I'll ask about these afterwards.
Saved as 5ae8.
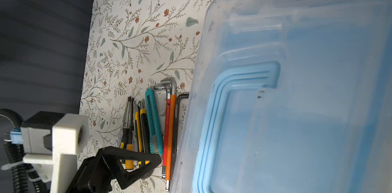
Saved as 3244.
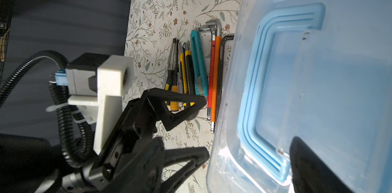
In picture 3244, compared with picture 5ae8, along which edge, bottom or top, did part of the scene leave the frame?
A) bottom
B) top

B) top

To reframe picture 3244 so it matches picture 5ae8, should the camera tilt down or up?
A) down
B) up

B) up

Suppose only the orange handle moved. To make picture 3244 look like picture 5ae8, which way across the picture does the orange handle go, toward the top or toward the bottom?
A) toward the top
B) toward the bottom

B) toward the bottom

